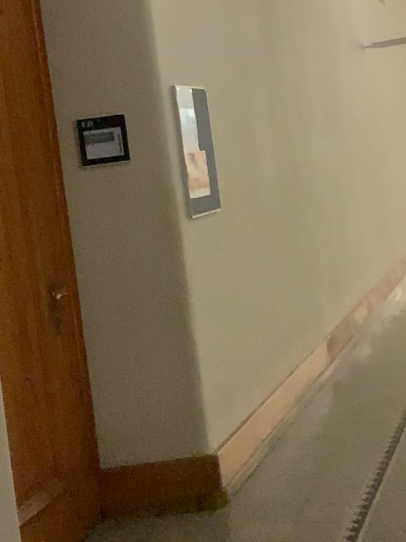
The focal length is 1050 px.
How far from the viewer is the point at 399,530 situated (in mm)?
4016

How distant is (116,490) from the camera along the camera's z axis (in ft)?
15.2

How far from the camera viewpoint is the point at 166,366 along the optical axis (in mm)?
4588

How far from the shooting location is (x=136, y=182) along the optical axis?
4507 mm

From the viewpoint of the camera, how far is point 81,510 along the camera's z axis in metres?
4.49

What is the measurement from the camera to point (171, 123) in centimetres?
454

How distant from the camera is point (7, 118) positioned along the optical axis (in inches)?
164
